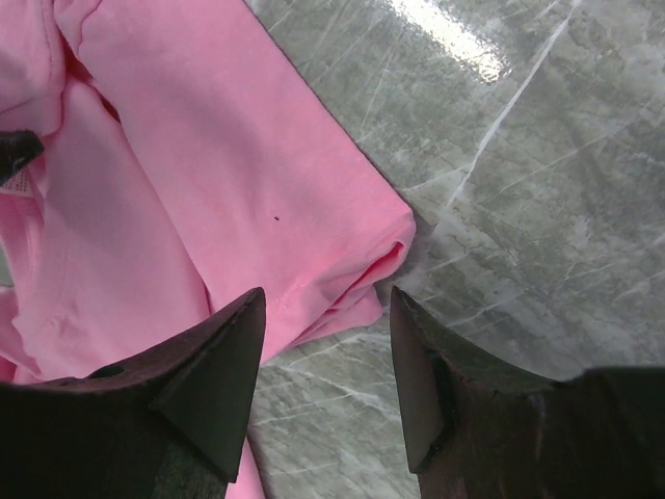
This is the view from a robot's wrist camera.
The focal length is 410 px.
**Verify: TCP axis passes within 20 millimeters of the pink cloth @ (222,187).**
No

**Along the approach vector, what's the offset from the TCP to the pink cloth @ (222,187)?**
5.2 centimeters

